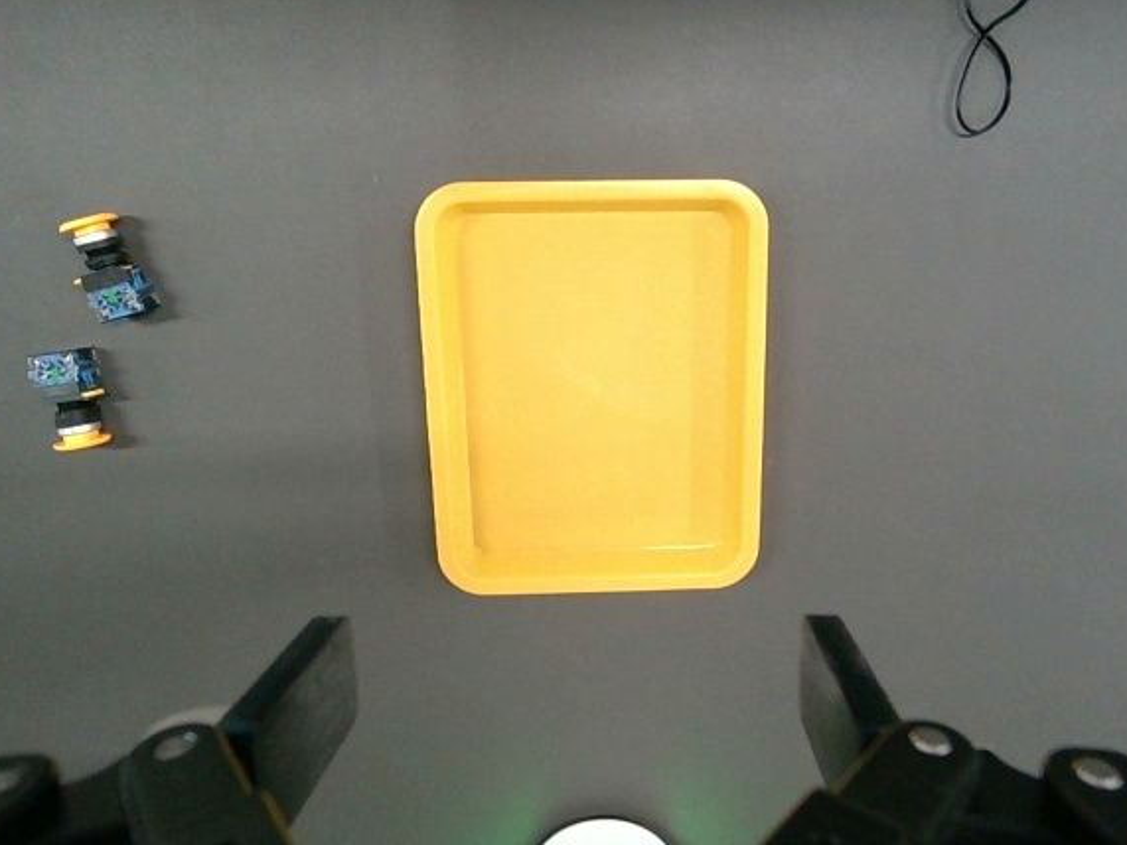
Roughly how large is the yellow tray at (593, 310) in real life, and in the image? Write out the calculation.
Real size ≈ 33.4 cm
Opposite edges: (592, 182), (592, 591)
Apparent size = 591 - 182 = 409 px
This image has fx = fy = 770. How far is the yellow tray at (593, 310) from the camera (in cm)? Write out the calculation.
Depth = focal length · real size / apparent size = 770 · 33.4 / 409 = 62.9 cm
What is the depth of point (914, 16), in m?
0.575
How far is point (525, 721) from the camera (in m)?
0.697
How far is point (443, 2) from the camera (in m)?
0.564
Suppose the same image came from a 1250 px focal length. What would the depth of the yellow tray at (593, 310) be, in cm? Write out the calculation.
Depth = focal length · real size / apparent size = 1250 · 33.4 / 409 = 102.1 cm
